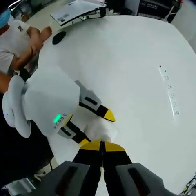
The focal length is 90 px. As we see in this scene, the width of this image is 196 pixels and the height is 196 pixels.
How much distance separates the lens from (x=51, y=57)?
0.37 m

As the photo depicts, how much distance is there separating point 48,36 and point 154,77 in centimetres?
67.6

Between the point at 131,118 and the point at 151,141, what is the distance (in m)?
0.14

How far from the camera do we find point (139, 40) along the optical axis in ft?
1.13

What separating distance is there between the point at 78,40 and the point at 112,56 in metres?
0.21

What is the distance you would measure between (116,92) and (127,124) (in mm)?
125

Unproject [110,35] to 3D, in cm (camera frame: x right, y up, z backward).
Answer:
(6.4, 32.6, -36.2)

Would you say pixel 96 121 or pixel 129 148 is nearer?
pixel 96 121

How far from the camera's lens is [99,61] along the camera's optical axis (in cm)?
34.0

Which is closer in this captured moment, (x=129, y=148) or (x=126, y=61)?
(x=129, y=148)

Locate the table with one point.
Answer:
(140, 81)

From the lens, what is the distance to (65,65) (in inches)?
13.95

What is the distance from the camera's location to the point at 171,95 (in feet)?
0.94

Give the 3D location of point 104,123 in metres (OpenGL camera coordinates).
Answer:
(0.015, -0.058, -0.187)

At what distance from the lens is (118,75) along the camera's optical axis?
322mm

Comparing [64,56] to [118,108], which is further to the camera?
[64,56]

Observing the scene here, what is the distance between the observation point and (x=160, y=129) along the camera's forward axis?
270mm

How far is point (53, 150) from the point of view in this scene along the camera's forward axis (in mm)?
296
